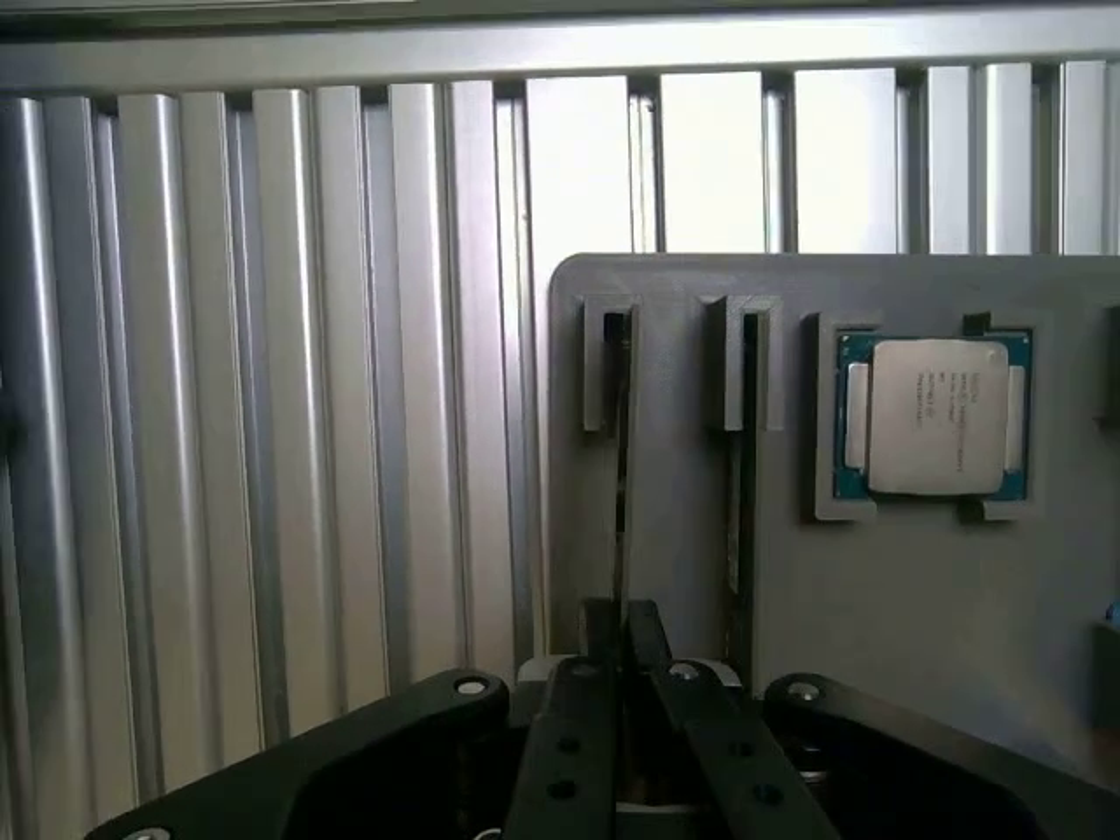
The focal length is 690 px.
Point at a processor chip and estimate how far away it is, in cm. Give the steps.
Position in the image: (938, 389)
Edges: (938, 340), (938, 494)
Size in the image = 494 − 340 = 154 px
Physical size ≈ 4.1 cm
Depth = focal length × physical size / size in the image = 690 × 4.1 / 154 = 18.4 cm
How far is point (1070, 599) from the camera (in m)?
0.200
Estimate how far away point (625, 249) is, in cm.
20.4
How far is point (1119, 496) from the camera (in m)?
0.198
